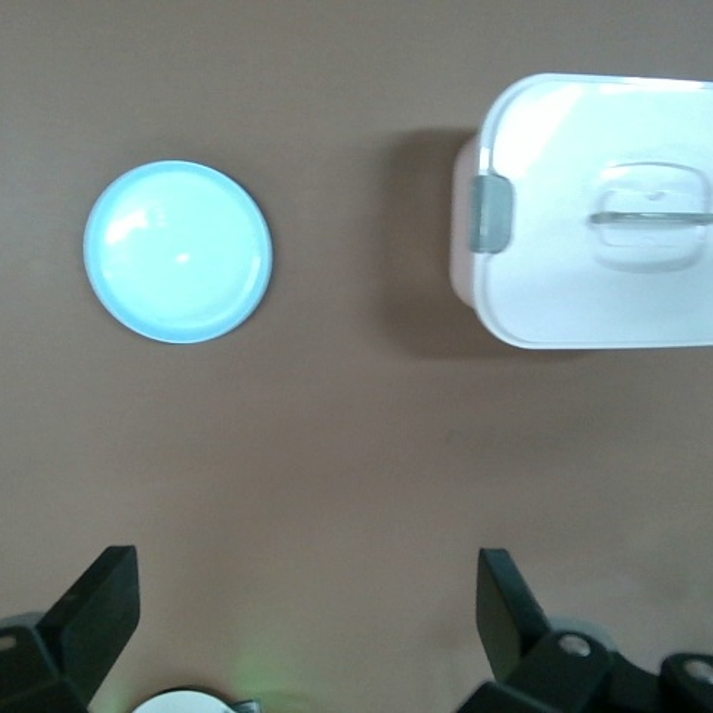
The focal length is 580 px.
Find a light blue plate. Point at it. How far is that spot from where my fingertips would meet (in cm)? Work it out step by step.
Where the fingertips would meet: pixel (307, 580), depth ≈ 16.4 cm
Light blue plate: pixel (178, 248), depth ≈ 60.1 cm
Forward = object depth - fingertip depth = 60.1 - 16.4 = 43.7 cm
Right of the fingertips ≈ -16.1 cm
Down from the fingertips ≈ -18.2 cm
Straight-line distance = sqrt(forward^2 + right^2 + down^2) = sqrt(43.7^2 + (-16.1)^2 + (-18.2)^2) = 50.0 cm
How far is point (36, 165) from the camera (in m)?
0.57
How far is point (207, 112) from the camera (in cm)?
58.6
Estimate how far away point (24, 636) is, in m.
0.11
